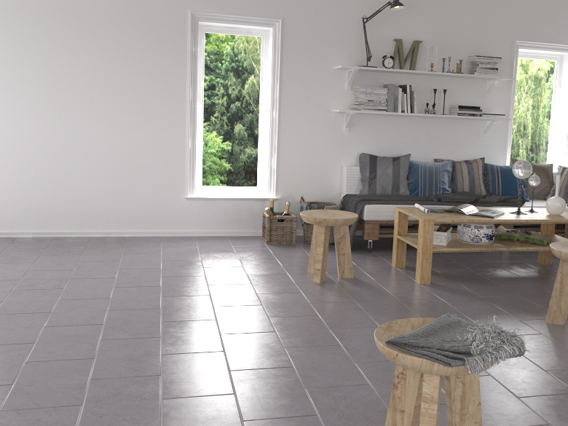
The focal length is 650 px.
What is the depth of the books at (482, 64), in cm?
656.5
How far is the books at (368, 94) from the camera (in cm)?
632.7
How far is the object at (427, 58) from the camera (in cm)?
647.2
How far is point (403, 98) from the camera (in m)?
6.358
